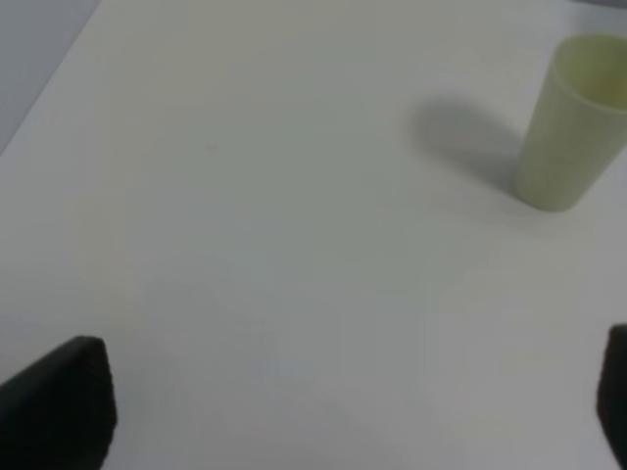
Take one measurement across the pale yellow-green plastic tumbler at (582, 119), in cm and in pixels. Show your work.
Actual size ~ 12.8 cm
Endpoints: (551, 211), (612, 35)
Apparent size = sqrt((612 - 551)**2 + (211 - 35)**2) = 186 px
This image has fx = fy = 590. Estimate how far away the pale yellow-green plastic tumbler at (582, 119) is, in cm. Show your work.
Depth = focal length * actual size / apparent size = 590 * 12.8 / 186 = 40.6 cm
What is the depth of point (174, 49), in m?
0.581
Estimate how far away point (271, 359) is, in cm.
36.8
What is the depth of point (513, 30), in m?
0.620
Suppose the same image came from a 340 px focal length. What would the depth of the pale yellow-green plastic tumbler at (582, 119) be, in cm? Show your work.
Depth = focal length * actual size / apparent size = 340 * 12.8 / 186 = 23.4 cm
